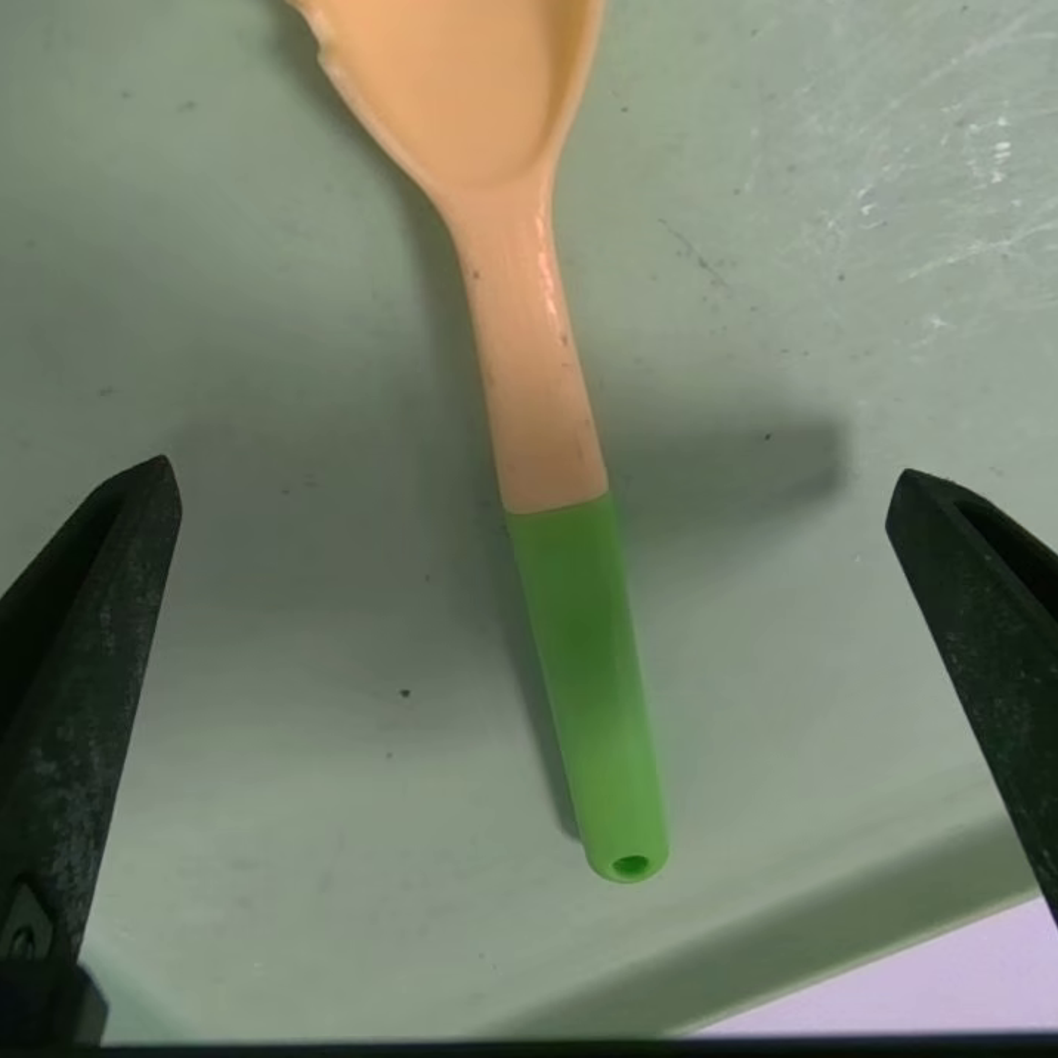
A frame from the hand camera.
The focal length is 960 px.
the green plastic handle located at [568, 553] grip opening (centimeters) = 1.4
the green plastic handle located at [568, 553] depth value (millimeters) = 128
